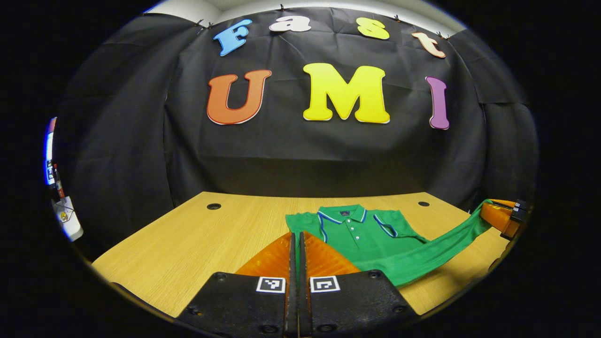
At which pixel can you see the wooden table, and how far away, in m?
(197, 249), 0.244 m

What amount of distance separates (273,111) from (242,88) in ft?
0.66

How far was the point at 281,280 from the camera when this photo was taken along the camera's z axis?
6.0 centimetres

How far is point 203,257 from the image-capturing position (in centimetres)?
22.5

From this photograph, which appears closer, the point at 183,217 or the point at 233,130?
the point at 183,217

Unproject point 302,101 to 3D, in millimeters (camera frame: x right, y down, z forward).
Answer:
(12, -303, 518)

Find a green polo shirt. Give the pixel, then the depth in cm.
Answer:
(361,232), 33.1 cm

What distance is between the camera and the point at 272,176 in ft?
1.85

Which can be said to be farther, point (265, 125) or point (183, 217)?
point (265, 125)

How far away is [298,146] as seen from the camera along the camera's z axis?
538 mm

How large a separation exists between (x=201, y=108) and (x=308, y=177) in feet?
1.95

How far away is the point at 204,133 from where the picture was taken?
54.1 centimetres

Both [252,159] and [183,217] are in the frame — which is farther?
[252,159]

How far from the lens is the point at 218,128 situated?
537mm

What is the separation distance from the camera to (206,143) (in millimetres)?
547

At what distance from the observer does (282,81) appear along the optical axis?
0.51 m

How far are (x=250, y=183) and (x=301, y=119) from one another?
0.34 meters

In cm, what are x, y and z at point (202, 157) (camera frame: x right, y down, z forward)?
(-42.2, -6.9, 55.6)

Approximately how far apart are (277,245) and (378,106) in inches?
24.90
